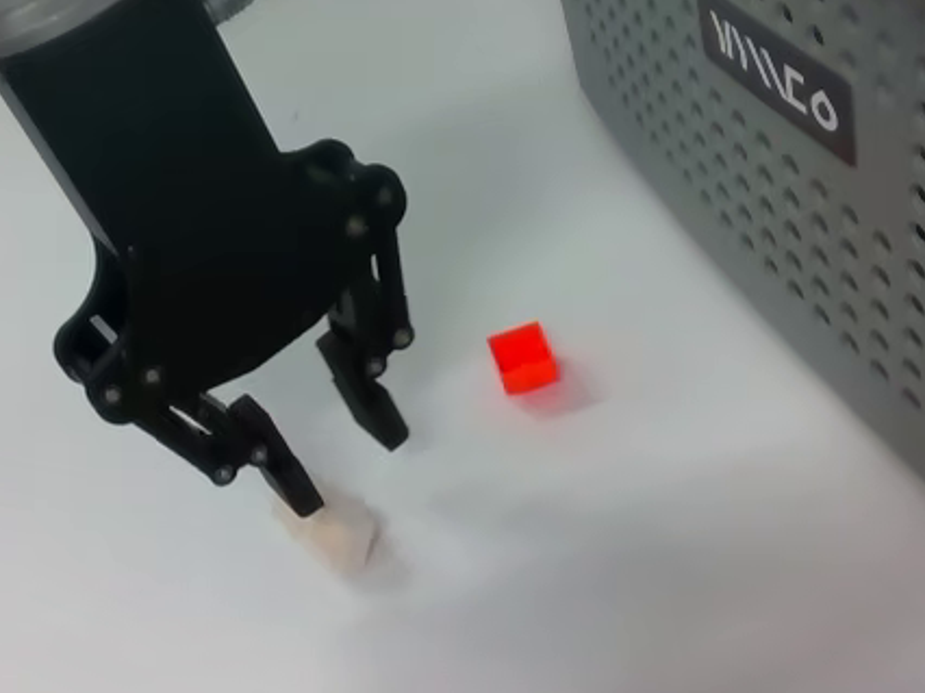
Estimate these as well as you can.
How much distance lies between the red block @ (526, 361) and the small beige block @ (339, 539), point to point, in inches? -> Just about 2.9 in.
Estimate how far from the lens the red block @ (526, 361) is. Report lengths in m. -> The camera is 0.368 m from the red block @ (526, 361).
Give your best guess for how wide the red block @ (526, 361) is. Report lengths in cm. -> Around 1.6 cm, I'd say.
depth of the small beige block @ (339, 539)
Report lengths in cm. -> That's 34.6 cm.
